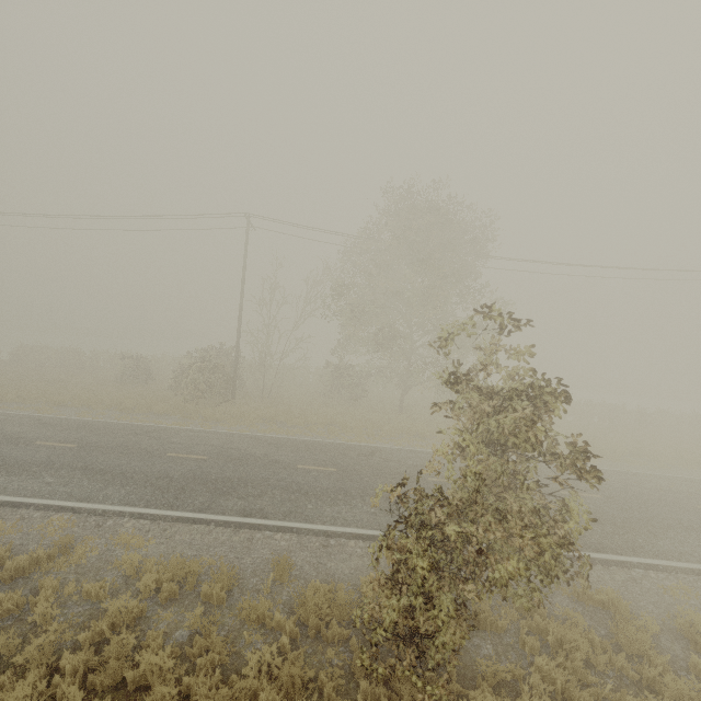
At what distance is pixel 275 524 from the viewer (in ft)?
31.8

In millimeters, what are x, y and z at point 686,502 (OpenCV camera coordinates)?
(12781, 5775, 13344)

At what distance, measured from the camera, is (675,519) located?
11867 millimetres

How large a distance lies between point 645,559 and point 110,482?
15.8 metres

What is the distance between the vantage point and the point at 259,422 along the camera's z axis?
1922cm

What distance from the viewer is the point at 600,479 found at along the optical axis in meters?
5.54

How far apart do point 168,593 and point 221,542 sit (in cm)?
195

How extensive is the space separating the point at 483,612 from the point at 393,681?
8.21 feet

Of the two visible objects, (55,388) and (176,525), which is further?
(55,388)

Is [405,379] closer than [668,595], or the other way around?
[668,595]

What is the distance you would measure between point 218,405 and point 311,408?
19.6ft

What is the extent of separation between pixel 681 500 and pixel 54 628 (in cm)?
1932

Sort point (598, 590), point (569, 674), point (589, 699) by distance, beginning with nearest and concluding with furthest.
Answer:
1. point (589, 699)
2. point (569, 674)
3. point (598, 590)

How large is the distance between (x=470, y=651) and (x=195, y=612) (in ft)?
16.8

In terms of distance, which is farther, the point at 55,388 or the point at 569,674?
the point at 55,388

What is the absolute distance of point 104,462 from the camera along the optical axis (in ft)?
40.0

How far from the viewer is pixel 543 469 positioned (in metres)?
15.6

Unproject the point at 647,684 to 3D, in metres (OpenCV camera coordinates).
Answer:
(5.25, 5.89, 6.19)

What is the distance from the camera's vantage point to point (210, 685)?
216 inches

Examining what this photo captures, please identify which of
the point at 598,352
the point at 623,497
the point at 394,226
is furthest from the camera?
the point at 598,352

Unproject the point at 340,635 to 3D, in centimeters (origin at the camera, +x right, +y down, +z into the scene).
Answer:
(-19, 529, 650)

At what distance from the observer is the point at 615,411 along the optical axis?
86.6 feet

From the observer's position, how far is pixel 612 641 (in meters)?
6.97
